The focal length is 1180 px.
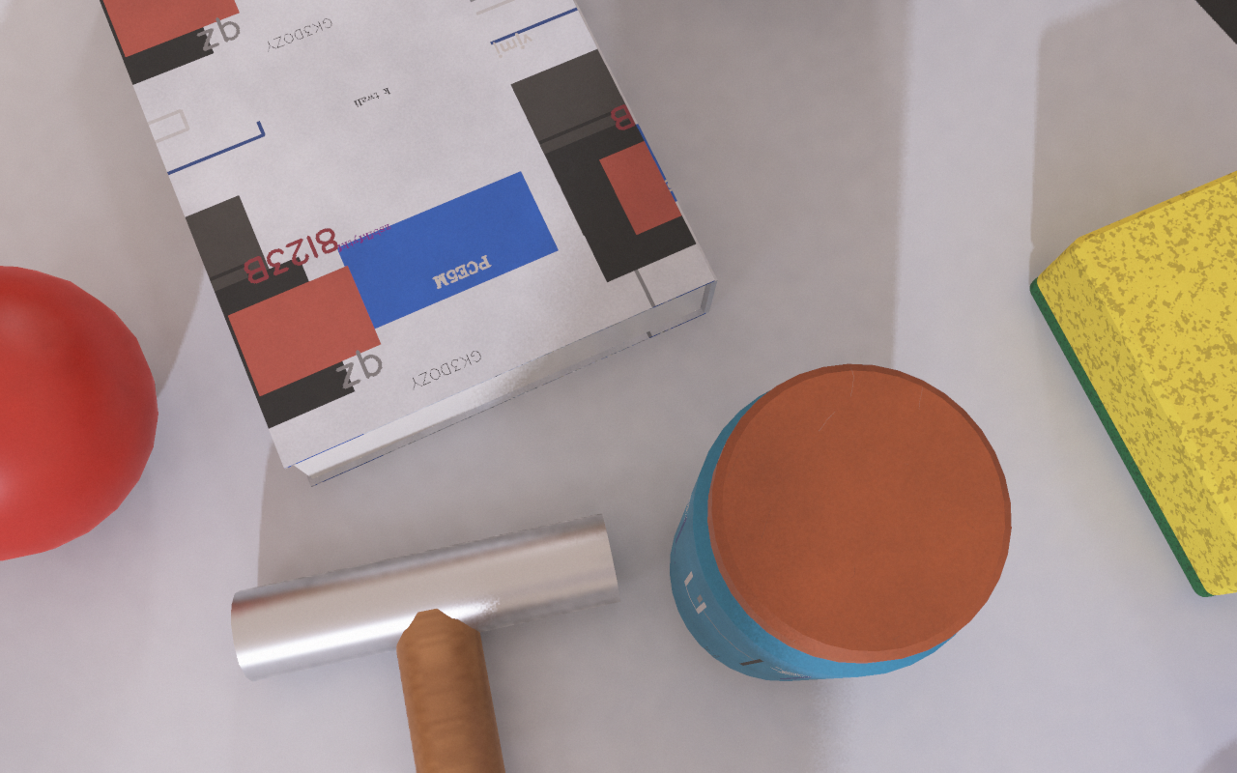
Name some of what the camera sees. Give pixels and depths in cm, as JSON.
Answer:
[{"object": "jar", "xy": [841, 528], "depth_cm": 23.7}]

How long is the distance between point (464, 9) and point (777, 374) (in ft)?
0.508

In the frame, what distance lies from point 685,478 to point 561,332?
0.063 metres

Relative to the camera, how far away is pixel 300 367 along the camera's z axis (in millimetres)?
348

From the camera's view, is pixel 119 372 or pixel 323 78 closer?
pixel 119 372

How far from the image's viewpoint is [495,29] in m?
0.376

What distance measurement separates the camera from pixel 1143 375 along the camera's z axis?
342 millimetres

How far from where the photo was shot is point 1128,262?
34.8 centimetres

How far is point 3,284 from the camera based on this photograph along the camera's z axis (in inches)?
12.52

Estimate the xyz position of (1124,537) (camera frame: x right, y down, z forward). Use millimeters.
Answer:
(159, 47, 369)

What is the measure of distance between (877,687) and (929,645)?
132 millimetres

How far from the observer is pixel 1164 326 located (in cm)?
34.3

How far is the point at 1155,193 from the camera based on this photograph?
39.8 centimetres

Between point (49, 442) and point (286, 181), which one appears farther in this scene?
point (286, 181)

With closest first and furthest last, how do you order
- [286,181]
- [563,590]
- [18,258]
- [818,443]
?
[818,443], [563,590], [286,181], [18,258]

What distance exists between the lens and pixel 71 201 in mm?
395

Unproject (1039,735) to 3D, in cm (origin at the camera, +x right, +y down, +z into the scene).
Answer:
(12.7, 10.5, 35.4)

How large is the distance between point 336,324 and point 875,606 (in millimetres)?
190
